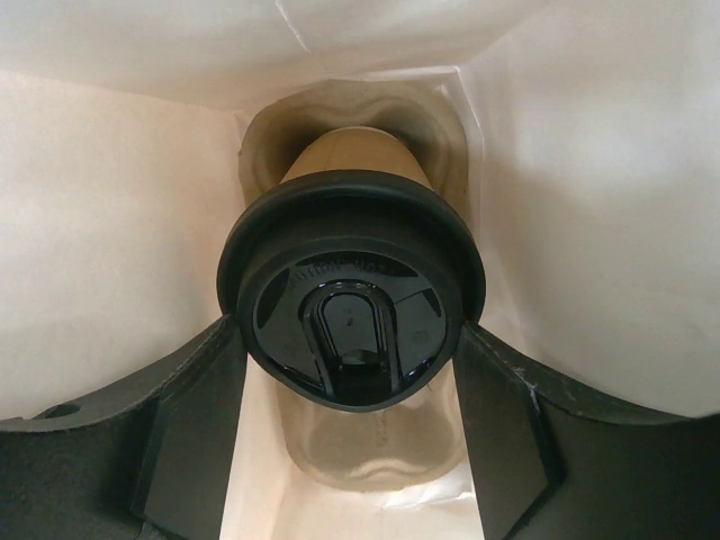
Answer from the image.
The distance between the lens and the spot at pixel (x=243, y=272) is 14.0 centimetres.
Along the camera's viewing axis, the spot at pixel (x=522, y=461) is 8.6 centimetres out.
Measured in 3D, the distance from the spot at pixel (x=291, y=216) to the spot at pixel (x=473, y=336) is 6.2 centimetres.
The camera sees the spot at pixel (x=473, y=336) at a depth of 12.4 centimetres.
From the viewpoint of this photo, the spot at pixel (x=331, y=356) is 14.7 centimetres away.
